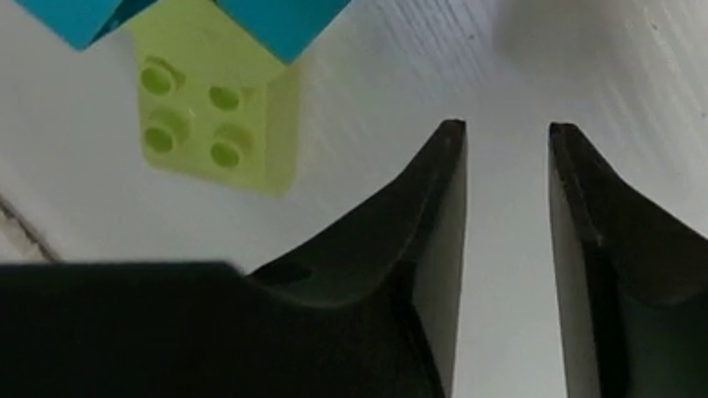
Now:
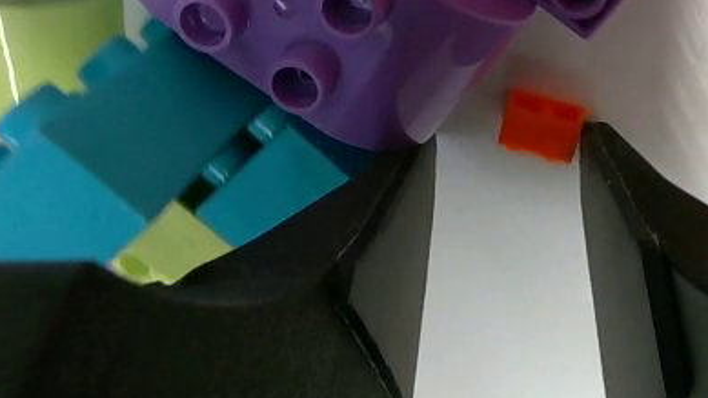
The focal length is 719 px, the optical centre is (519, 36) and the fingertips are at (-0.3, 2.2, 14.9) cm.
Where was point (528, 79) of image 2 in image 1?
out of view
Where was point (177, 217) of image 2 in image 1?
[199, 5]
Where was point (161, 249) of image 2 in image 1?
[180, 37]
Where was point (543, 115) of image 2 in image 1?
out of view
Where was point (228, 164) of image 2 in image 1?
out of view
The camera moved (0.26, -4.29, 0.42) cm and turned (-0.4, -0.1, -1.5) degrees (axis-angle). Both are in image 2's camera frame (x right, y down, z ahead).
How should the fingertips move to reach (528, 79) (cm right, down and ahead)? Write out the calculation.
In image 1: out of view, so can't triangulate
Estimated depth ≈ 14.6 cm
Right of the camera = (x - centre x) * depth / focal length = (528 - 519) * 14.6 / 719 = 0.2 cm
Down from the camera = (y - centre y) * depth / focal length = (79 - 36) * 14.6 / 719 = 0.9 cm
Offset = (right, down, depth) - fingertips = (0.2, 0.9, 14.6) - (-0.3, 2.2, 14.9) = (0.5, -1.3, -0.3) cm
Between the fingers? maybe
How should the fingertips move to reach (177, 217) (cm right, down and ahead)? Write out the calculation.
In image 1: (199, 5)
Lens distortion: small
With the camera's turn undone = (199, 5) rotated by (0.4, 0.1, 1.5) degrees = (201, -8)
Shift in y = -8 - 217 = -225 px
Pixels from centre = -8 - 36 = -44 px
Depth = (focal length * move down - pixels from centre * move ahead) / shift = (719 * (-4.29) - (-44) * 0.42) / (-225) = (-3084.51 - (-18.48)) / (-225) = -3066.03 / (-225) = 13.6 cm
Right of the camera = (x - centre x) * depth / focal length = (177 - 519) * 13.6 / 719 = -6.5 cm
Down from the camera = (y - centre y) * depth / focal length = (217 - 36) * 13.6 / 719 = 3.4 cm
Offset = (right, down, depth) - fingertips = (-6.5, 3.4, 13.6) - (-0.3, 2.2, 14.9) = (-6.2, 1.2, -1.3) cm
Between the fingers? no
